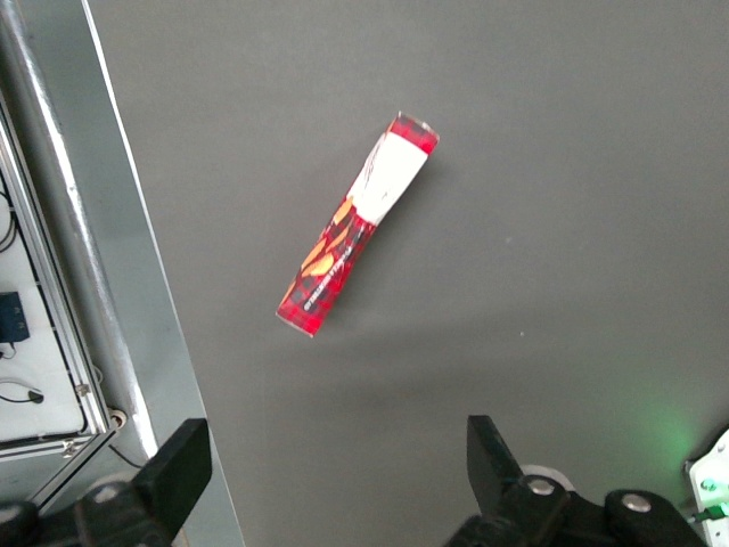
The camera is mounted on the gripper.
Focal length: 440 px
Question: Camera distance of the surface at <553, 511>? No need to be exact.
Answer: 9 centimetres

Question: Not the pixel distance, the real one: how far is the surface at <677, 194> from the surface at <314, 113>? No need to be exact.
Answer: 41 centimetres

Question: For this image, determine the depth of the surface at <677, 194>. No need to be exact.
Answer: 49 centimetres

Question: Say the depth of the surface at <480, 242>. No need to be exact.
Answer: 50 centimetres

Question: Quick one: depth of the surface at <314, 113>? No need to be exact.
Answer: 46 centimetres

Question: how far is it the surface at <285, 231> to the surface at <553, 511>
No need to be exact.
Answer: 43 centimetres

Question: distance from camera to the surface at <285, 231>? No need to be exact.
Answer: 49 centimetres

